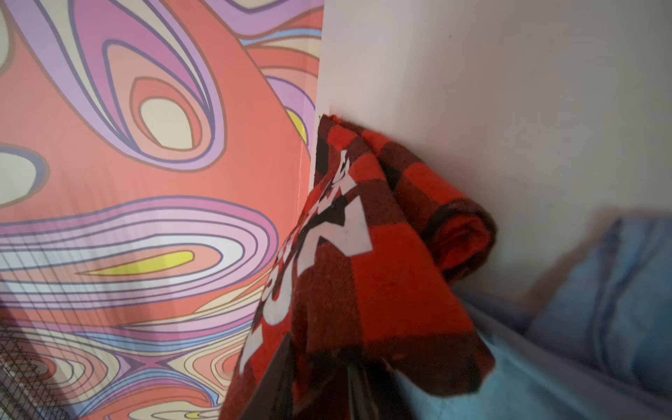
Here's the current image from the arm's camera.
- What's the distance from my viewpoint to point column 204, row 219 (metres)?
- It's about 0.366 m away.
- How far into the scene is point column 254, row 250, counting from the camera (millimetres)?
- That's 423 mm.
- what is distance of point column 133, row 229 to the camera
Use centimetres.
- About 33.7 cm.
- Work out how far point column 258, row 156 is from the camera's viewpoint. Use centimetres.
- 35.0 cm, roughly.
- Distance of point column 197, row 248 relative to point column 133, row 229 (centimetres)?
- Roughly 8.7 cm.
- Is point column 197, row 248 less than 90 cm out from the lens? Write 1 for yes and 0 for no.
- 1
